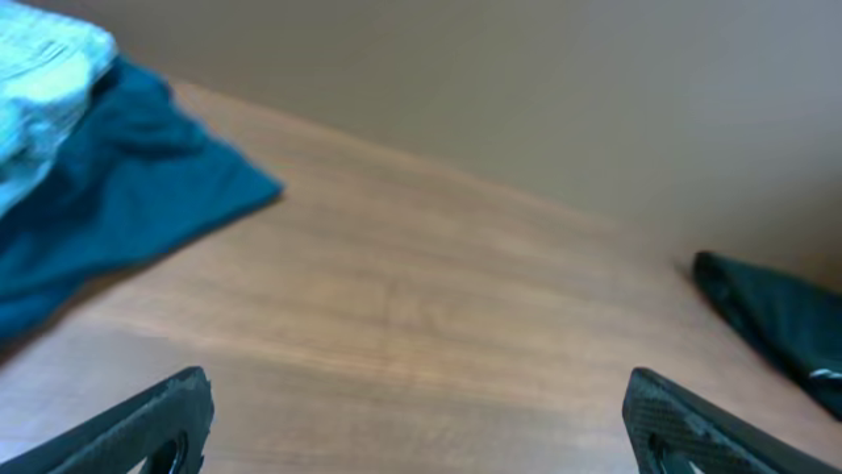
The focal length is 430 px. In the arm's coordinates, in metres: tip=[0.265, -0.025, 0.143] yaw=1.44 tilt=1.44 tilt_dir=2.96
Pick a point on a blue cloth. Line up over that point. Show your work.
Blue cloth: pixel (148, 183)
Spot straight below the gripper: below the image
Offset right in the image ≈ -0.176 m
Offset up in the image ≈ 0.241 m
Image right, in the arm's axes = (cos(yaw), sin(yaw)) = (cos(1.44), sin(1.44)) = (0.130, 0.991)
Image up, in the arm's axes = (-sin(yaw), cos(yaw)) = (-0.991, 0.130)
Move = offset right × image right + offset up × image up = -0.176 × (0.130, 0.991) + 0.241 × (-0.991, 0.130) = (-0.262, -0.143) m
Target = tip + move = (0.265, -0.025) + (-0.262, -0.143) = (0.003, -0.168) m
Length of the move = √((-0.262)² + (-0.143)²) = 0.298 m
Lined up before the move (within 0.02 m)? 0.298 ≥ 0.02, so no
